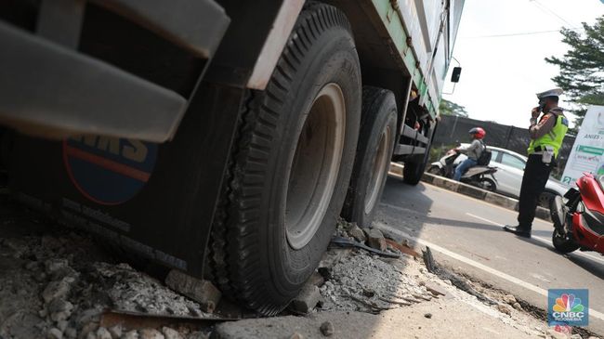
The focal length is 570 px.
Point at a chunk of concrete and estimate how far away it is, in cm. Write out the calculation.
Location: (194, 289)
Edge pixels: (168, 275), (217, 302)
Size in the image = √((217 - 168)² + (302 - 275)²) = 56 px
Actual size ≈ 17.1 cm
Depth = focal length × actual size / size in the image = 570 × 17.1 / 56 = 174.1 cm
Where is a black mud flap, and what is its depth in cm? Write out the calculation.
Location: (136, 182)
Edge pixels: (13, 191), (221, 175)
Size in the image = √((221 - 13)² + (191 - 175)²) = 209 px
Actual size ≈ 57.5 cm
Depth = focal length × actual size / size in the image = 570 × 57.5 / 209 = 156.8 cm
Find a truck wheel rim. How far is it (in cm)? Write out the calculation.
Location: (315, 166)
Edge pixels: (296, 248), (334, 84)
Size in the image = √((334 - 296)² + (248 - 84)²) = 168 px
Actual size ≈ 62.5 cm
Depth = focal length × actual size / size in the image = 570 × 62.5 / 168 = 212.1 cm
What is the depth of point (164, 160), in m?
1.54
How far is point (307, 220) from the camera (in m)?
2.10
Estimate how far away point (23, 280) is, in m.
1.59
